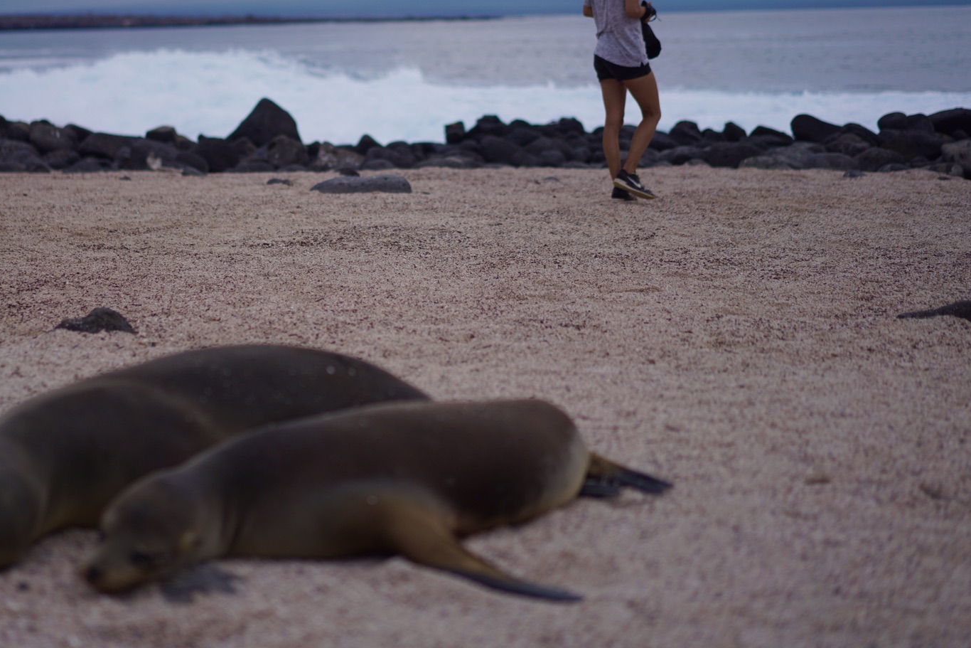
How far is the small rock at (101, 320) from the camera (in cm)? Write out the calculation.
Edge pixels: (56, 326), (133, 327)
Actual span ≈ 28.5 cm
Apparent span = sqrt((133 - 56)^2 + (327 - 326)^2) = 77 px
Focal length ≈ 980 px
Distance from the camera = focal length * actual span / apparent span = 980 * 28.5 / 77 = 362.7 cm
